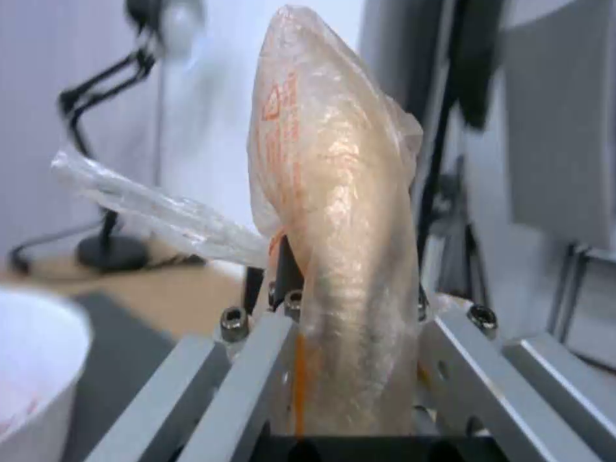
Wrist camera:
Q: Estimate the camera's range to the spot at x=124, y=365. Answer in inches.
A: 13.0
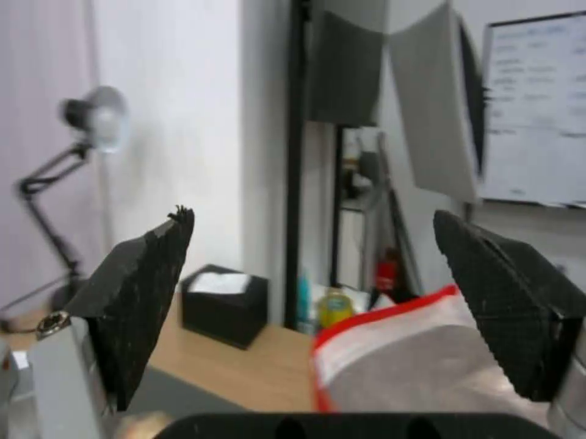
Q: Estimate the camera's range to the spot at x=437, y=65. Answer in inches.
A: 52.4
